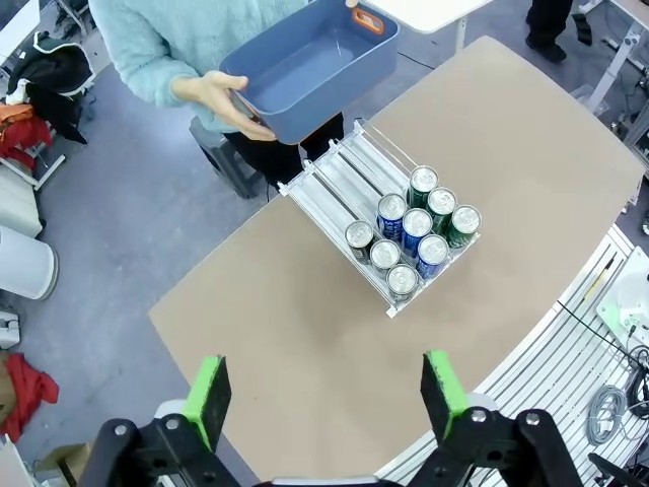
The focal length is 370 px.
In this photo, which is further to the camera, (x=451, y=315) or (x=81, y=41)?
(x=81, y=41)

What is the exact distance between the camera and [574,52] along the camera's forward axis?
1.806 m

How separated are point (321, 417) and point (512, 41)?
2.414 meters

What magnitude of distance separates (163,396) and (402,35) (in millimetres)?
2516

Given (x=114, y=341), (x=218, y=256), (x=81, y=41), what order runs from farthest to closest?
(x=81, y=41)
(x=114, y=341)
(x=218, y=256)

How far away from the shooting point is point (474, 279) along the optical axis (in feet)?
2.296

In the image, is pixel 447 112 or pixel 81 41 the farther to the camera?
pixel 81 41

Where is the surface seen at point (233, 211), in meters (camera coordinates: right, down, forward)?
(-0.475, -0.179, 1.847)

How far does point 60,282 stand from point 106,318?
1.723 feet

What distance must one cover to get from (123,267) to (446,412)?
212.5cm

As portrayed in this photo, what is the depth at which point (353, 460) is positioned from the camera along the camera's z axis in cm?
64.1

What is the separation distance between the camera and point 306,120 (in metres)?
0.547

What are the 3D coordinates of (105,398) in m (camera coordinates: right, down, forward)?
(-1.222, 0.847, 1.650)

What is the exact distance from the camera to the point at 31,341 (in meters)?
1.841

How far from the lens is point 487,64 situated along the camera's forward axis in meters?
0.836

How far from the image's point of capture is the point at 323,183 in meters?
0.813

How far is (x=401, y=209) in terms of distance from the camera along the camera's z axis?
0.621m

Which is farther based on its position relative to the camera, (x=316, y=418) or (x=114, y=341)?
(x=114, y=341)

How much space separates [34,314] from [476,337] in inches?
102.49

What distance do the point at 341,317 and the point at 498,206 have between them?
0.413 metres

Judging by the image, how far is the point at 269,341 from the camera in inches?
29.06

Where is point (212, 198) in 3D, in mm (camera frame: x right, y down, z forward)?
(-608, -257, 1890)

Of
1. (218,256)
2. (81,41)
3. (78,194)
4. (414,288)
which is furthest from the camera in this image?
(81,41)
